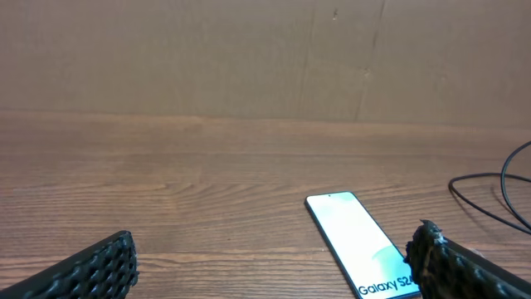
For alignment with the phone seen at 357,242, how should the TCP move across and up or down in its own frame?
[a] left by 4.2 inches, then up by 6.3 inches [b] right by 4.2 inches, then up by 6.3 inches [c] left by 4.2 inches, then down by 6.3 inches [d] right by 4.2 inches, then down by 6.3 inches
d
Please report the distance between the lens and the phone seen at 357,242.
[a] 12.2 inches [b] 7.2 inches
a
